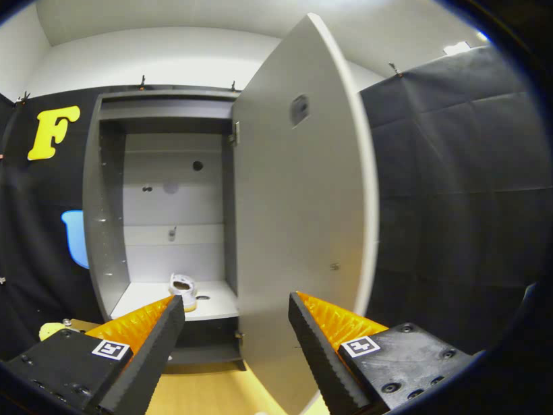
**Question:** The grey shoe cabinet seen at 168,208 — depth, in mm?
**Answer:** 649 millimetres

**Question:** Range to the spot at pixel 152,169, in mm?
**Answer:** 625 millimetres

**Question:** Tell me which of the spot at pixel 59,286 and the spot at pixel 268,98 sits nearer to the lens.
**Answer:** the spot at pixel 268,98

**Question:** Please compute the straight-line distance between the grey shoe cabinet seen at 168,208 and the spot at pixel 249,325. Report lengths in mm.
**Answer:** 480 millimetres

